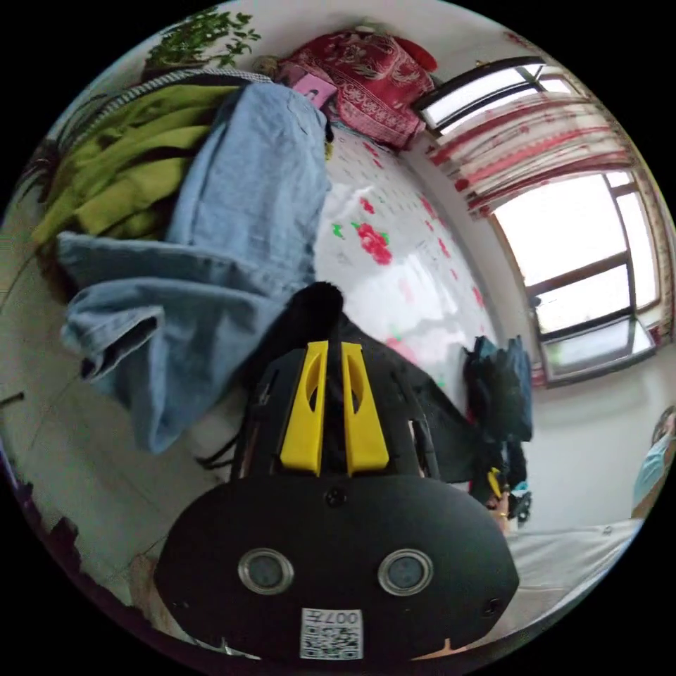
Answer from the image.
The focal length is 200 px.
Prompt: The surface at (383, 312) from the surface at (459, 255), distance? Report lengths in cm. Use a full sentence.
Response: Between the surface at (383, 312) and the surface at (459, 255), the distance is 139.8cm.

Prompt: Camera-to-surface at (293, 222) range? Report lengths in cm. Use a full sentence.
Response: The surface at (293, 222) lies at roughly 32.8cm from the camera.

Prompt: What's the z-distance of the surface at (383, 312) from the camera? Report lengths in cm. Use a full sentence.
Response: Looking through the camera, the surface at (383, 312) is about 49.7cm away.

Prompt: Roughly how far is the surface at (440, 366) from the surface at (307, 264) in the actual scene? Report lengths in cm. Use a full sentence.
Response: As the crow flies, the surface at (440, 366) to the surface at (307, 264) is 55.3cm.

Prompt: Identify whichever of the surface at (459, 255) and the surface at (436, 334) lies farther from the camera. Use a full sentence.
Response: Checking the surface at (459, 255) against the surface at (436, 334), the farther from the camera turns out to be the surface at (459, 255).

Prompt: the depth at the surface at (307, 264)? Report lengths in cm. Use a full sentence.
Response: In this image, the depth of the surface at (307, 264) is roughly 35.6cm.

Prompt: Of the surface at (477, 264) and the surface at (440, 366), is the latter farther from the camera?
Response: No

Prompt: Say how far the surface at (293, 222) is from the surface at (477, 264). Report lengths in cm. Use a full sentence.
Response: From the surface at (293, 222) to the surface at (477, 264) it is 197.4cm.

